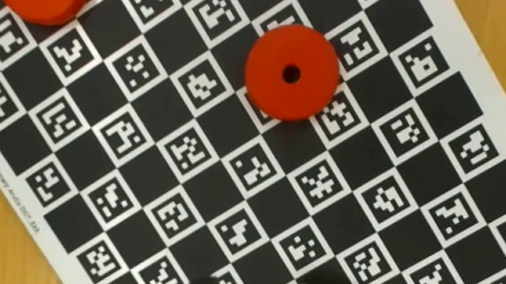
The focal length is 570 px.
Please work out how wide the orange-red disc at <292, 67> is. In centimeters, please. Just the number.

3.6

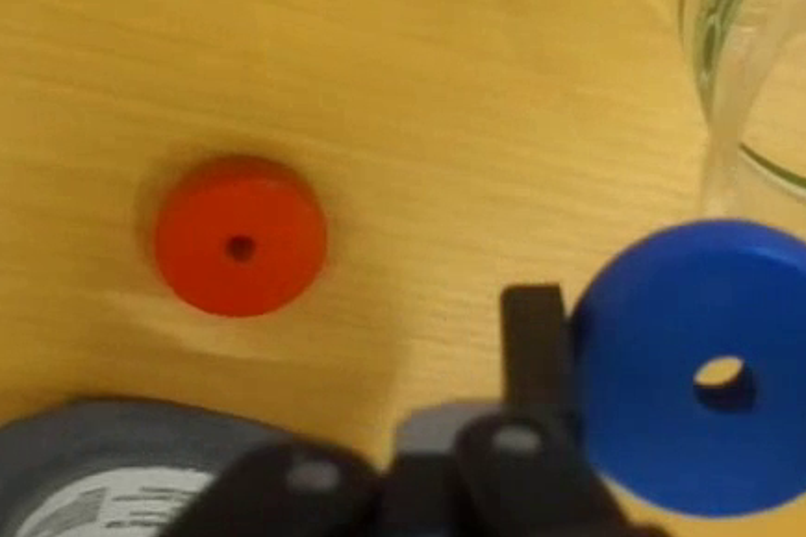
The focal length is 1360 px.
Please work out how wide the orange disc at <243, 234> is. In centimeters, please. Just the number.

3.7

